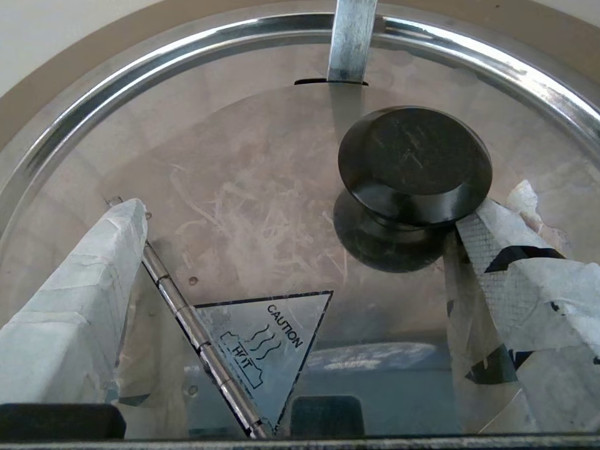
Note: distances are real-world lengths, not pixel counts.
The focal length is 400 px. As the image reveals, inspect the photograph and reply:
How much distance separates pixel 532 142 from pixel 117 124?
0.154 m

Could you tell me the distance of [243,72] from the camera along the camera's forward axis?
6.45 inches

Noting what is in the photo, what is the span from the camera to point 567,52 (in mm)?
174

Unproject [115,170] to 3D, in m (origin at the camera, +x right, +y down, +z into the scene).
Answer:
(-0.068, -0.020, 0.142)

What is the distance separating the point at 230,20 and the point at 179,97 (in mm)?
40

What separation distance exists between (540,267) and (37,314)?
0.104m

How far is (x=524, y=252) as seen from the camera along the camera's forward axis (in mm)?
96

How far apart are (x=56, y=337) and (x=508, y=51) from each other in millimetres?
174

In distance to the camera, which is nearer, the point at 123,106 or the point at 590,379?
the point at 590,379

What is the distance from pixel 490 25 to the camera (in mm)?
182

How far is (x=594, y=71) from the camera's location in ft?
0.552

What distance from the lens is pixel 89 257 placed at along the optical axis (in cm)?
9.1

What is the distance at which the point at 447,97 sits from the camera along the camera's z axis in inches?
6.29

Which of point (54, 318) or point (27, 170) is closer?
point (54, 318)

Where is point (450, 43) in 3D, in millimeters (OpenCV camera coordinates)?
(61, -74, 169)

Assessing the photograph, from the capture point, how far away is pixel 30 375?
0.062 meters

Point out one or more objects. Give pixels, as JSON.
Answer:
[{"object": "black knob", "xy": [412, 165]}]
